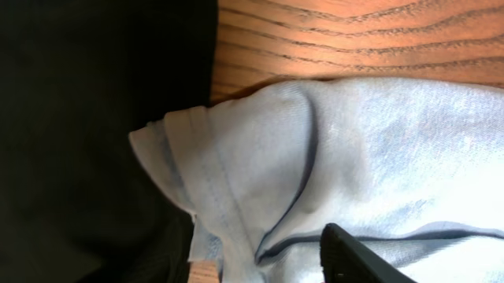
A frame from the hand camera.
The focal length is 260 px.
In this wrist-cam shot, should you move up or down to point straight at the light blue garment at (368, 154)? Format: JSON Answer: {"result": "up"}
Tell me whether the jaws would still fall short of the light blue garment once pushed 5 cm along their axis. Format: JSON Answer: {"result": false}
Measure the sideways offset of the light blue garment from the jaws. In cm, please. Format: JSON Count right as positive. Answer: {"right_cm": 5.1}
